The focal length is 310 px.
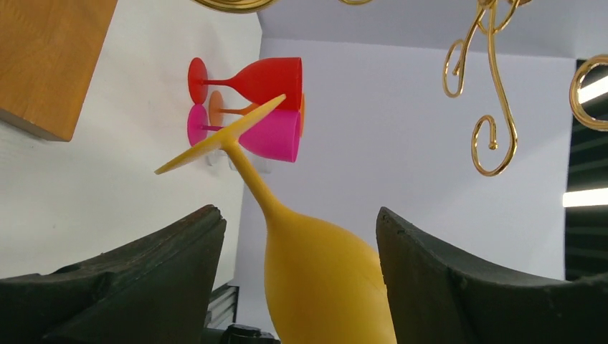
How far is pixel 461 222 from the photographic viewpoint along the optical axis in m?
0.860

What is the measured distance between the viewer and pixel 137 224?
1.190 feet

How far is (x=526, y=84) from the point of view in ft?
2.952

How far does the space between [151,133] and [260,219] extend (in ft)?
1.686

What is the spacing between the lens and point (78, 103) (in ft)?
0.784

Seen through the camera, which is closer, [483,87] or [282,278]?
[282,278]

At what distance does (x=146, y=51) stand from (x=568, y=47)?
1046 millimetres

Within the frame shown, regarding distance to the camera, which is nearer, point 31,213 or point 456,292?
point 456,292

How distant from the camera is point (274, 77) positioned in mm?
458

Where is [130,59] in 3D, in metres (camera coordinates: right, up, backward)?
(-0.190, 0.124, -0.329)

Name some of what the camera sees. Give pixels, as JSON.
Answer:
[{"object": "yellow wine glass", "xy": [323, 272]}]

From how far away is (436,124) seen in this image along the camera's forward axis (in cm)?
89.1

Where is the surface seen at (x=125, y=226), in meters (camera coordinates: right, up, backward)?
(-0.202, -0.057, -0.341)

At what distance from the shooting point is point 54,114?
22.0cm

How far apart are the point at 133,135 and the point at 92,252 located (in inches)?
5.09

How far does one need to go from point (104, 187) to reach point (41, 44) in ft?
0.464

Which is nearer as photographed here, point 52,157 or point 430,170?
point 52,157

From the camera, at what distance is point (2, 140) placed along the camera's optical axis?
0.206m
